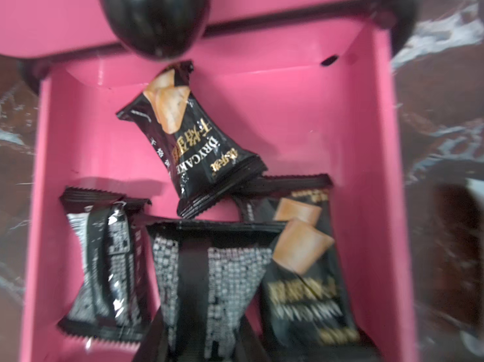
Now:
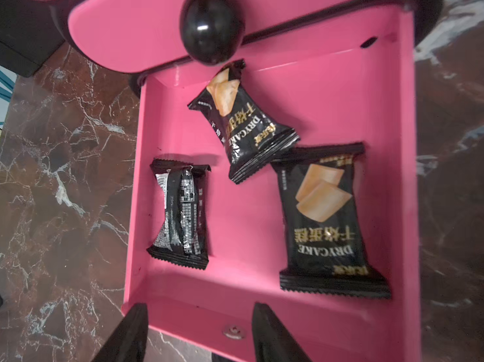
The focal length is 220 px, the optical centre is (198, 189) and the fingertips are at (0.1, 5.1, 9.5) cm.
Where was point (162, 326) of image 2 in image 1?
out of view
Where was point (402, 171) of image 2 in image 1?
[389, 212]
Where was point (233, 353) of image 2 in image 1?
out of view
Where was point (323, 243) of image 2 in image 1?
[305, 302]
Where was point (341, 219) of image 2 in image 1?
[323, 269]
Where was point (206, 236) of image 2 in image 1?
[148, 293]
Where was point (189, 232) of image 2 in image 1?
[123, 296]
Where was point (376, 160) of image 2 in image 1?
[345, 196]
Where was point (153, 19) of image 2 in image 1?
out of view
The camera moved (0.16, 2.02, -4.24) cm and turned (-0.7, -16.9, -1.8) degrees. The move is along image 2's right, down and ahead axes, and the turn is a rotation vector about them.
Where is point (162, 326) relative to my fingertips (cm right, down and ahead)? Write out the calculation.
Match in image 1: out of view, so can't triangulate
Estimated depth ~ 15.2 cm
Right of the camera ~ -2.5 cm
Down from the camera ~ 8.8 cm
Offset = (right, down, depth) - fingertips = (-2.5, 8.8, 15.2) - (0.1, 5.1, 9.5) = (-2.6, 3.7, 5.7) cm
Between the fingers? no
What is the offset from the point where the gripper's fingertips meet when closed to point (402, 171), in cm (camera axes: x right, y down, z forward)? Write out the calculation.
Match in image 1: (389, 212)
Lens distortion: small
Without the rotation = (389, 212) rotated by (0.7, 16.9, 1.8) degrees = (546, 228)
Shift in x = 546 - 402 = 144 px
Pixels from centre = 546 - 198 = 348 px
Depth = (focal length * move right - pixels from centre * move ahead) / shift = (220 * 0.16 - 348 * (-4.24)) / 144 = (35.2 - (-1475.52)) / 144 = 1510.72 / 144 = 10.5 cm
Right of the camera = (x - centre x) * depth / focal length = (402 - 198) * 10.5 / 220 = 9.7 cm
Down from the camera = (y - centre y) * depth / focal length = (171 - 189) * 10.5 / 220 = -0.9 cm
Offset = (right, down, depth) - fingertips = (9.7, -0.9, 10.5) - (0.1, 5.1, 9.5) = (9.6, -6.0, 1.0) cm
Between the fingers? no
